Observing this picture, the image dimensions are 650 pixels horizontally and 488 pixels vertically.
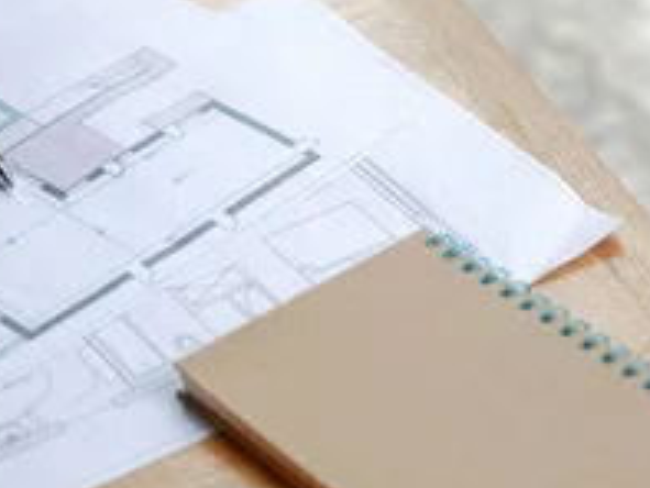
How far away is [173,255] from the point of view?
2.83 feet

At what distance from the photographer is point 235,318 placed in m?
0.83

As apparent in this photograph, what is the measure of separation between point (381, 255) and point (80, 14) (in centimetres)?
25

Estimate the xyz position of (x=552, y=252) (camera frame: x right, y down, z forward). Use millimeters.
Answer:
(94, 3, 861)

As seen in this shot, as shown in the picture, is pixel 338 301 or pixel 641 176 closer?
pixel 338 301

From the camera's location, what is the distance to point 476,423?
0.75 m

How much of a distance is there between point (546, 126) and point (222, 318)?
0.20 m

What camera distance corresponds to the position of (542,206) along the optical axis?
884mm

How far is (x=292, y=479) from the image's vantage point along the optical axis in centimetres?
76

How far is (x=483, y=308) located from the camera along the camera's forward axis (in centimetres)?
81

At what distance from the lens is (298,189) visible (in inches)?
35.2

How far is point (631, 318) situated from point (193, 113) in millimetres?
229

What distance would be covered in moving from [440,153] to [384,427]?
19cm

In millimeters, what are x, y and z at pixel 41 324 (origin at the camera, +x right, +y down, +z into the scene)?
(-113, 32, 830)

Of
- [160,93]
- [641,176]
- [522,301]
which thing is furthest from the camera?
[641,176]

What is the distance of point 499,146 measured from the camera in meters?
0.92

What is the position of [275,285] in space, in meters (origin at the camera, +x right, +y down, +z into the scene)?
(-0.02, 0.02, 0.84)

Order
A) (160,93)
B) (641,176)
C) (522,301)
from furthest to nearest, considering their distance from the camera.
1. (641,176)
2. (160,93)
3. (522,301)

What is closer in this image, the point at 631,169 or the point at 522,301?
the point at 522,301

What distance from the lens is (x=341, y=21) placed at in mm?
1010

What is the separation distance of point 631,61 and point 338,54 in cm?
95

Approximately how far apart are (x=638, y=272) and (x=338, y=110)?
16 cm

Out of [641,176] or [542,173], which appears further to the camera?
[641,176]
